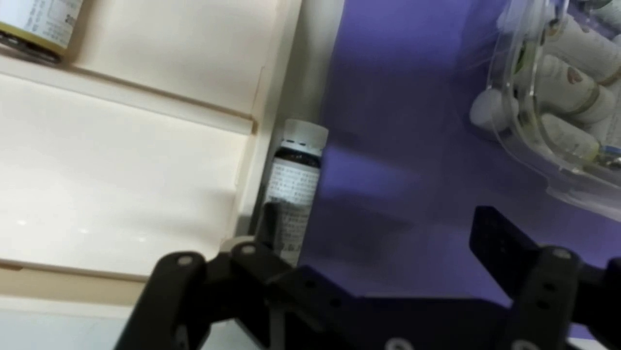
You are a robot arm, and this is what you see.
the cap at <304, 137> camera distance: 16.7 centimetres.
the cap at <304, 137> measured width: 1.4 centimetres.
the cap at <304, 137> longest visible dimension: 2.1 centimetres.
camera-to-white bottle at <576, 44> distance: 19.6 centimetres.
